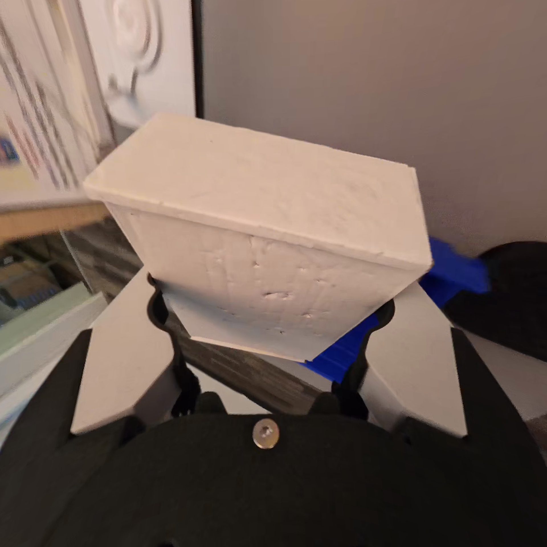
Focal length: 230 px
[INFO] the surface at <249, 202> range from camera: 0.07 m.
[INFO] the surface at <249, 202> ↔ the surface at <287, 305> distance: 0.06 m.
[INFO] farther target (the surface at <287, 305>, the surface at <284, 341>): The surface at <284, 341>.
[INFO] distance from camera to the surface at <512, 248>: 0.23 m.
